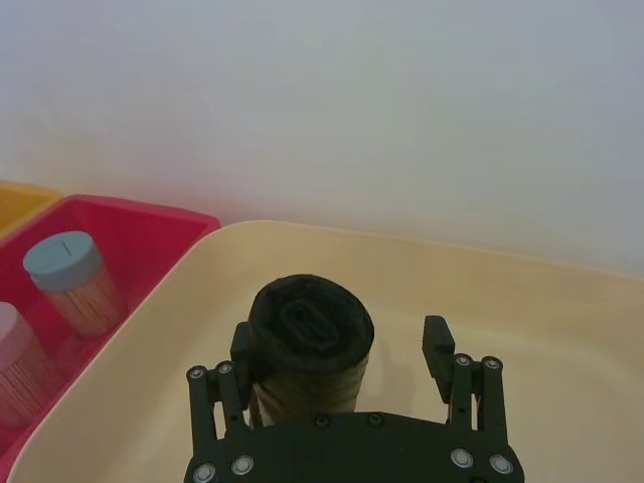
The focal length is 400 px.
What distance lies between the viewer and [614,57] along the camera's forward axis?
220mm

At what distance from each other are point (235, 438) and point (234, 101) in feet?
0.978

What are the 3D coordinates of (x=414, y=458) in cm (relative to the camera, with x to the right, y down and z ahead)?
(2.3, 5.6, 10.1)

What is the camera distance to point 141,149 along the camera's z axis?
418 mm

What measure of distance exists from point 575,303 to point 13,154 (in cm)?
62.9

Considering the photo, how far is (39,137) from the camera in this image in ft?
1.505

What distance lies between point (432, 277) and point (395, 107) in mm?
133

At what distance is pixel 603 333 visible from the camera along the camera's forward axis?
0.279 m

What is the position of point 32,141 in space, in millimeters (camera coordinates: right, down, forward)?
(-348, -120, 468)

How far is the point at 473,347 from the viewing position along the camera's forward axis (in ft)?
0.969

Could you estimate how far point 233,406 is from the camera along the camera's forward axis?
0.435 ft

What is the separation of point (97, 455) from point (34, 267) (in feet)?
0.476

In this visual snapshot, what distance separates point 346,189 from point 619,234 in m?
0.212

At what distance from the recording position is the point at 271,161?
36.8 cm

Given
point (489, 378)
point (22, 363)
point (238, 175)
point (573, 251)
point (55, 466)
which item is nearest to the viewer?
point (489, 378)

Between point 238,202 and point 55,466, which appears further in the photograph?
point 238,202

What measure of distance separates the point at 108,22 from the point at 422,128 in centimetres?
28.4

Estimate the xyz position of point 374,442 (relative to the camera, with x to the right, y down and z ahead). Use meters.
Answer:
(0.014, 0.054, 0.105)

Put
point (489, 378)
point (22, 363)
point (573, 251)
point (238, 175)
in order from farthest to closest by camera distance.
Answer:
point (238, 175) > point (573, 251) > point (22, 363) > point (489, 378)

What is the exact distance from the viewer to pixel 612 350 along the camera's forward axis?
275mm

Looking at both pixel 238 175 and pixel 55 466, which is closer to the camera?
pixel 55 466

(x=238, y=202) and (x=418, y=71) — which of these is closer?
(x=418, y=71)

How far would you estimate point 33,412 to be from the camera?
10.55 inches
